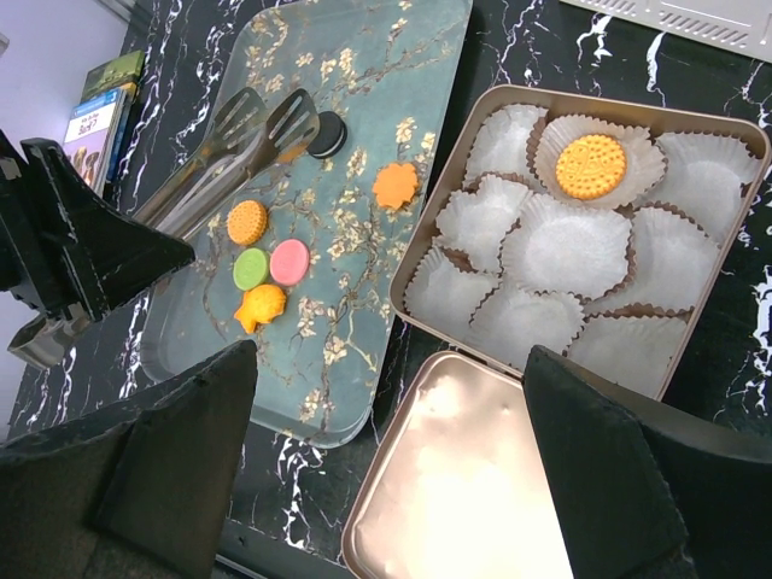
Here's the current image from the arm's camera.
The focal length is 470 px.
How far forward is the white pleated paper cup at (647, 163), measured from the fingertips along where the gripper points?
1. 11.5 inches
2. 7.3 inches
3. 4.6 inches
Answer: 2
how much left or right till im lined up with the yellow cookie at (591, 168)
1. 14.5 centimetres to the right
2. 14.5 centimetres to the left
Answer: 1
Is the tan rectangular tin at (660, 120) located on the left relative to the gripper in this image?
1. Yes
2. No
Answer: 2
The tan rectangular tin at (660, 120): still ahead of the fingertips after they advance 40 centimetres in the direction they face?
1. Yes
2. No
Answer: 2
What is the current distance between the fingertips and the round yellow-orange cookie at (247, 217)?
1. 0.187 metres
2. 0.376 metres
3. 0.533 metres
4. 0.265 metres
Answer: 2
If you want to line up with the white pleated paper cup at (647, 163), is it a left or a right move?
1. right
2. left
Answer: 1
